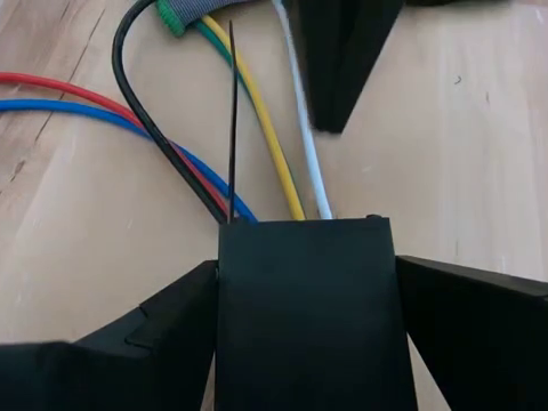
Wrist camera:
The camera is separated from the surface at (200, 333) by 8.2 centimeters.
The camera is separated from the surface at (330, 299) by 9.9 centimeters.
The camera is separated from the surface at (490, 383) by 7.1 centimeters.
The camera is separated from the surface at (58, 375) by 3.4 centimeters.
The camera is separated from the surface at (5, 112) by 18.3 centimeters.
The camera is separated from the surface at (375, 340) by 9.5 centimeters.
The scene depth at the surface at (61, 23) is 20.5 centimeters.
